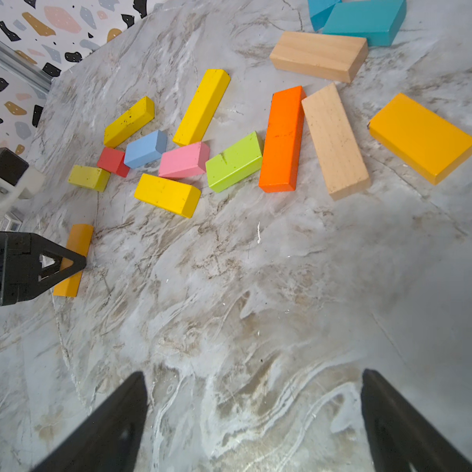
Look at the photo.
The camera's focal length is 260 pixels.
Measured across, the orange bar at (277, 179) comes to 3.1 centimeters.
From where the picture was taken, the orange bar at (277, 179) is about 21.8 centimeters away.
Going straight from the yellow bar at (214, 82) to the orange bar at (277, 179) covers 15.3 centimeters.
The longest side of the orange bar at (277, 179) is approximately 9.1 centimeters.
The z-distance from the camera to the yellow bar at (214, 82) is 29.6 centimeters.
